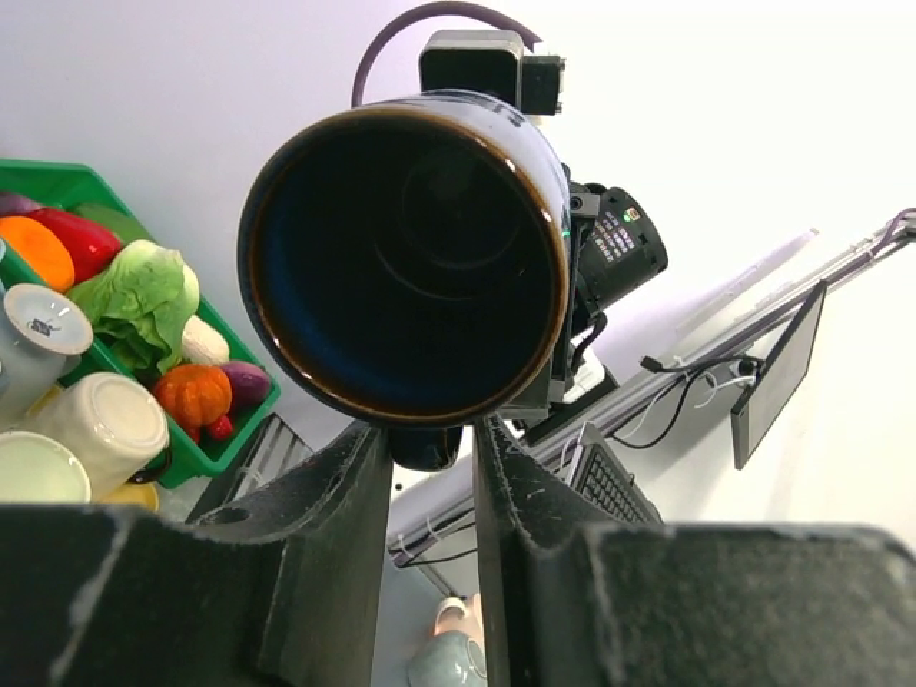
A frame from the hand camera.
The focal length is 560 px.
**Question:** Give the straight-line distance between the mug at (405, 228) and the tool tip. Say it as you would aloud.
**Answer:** Forty-nine millimetres

